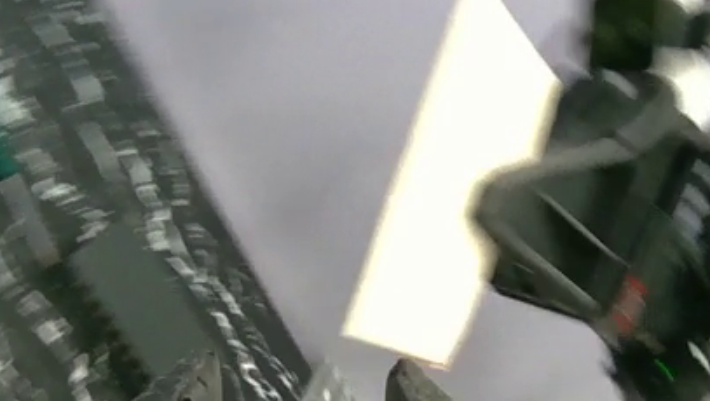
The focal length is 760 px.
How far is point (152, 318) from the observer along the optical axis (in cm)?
62.9

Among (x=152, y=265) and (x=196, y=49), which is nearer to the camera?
(x=152, y=265)

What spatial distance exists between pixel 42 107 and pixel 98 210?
10.1cm

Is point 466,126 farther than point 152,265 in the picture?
No

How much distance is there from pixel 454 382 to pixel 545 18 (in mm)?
438

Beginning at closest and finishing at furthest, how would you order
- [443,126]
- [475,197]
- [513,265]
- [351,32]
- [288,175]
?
[443,126] → [475,197] → [513,265] → [351,32] → [288,175]

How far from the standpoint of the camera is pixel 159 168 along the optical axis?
0.787m

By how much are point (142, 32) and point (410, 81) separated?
0.311 metres

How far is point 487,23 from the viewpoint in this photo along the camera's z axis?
0.237 metres

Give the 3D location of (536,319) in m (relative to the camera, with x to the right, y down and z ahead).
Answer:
(0.210, 0.140, 0.884)

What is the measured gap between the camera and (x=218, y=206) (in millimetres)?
869

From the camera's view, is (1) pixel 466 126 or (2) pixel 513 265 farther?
(2) pixel 513 265

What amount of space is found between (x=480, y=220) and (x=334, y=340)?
0.714 metres

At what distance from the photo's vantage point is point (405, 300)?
0.227m

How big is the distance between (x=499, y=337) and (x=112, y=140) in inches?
19.45

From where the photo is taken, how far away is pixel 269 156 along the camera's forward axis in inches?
34.65

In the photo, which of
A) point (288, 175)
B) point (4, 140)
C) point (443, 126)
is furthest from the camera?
point (288, 175)

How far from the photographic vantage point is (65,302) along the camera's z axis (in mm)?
577

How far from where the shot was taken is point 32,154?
0.618m

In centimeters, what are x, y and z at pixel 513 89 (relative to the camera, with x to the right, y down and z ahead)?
(5.3, -3.6, 26.0)

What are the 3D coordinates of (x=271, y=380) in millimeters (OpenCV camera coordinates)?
(-92, 198, 812)

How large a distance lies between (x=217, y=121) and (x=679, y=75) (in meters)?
0.614

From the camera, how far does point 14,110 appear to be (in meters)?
0.619
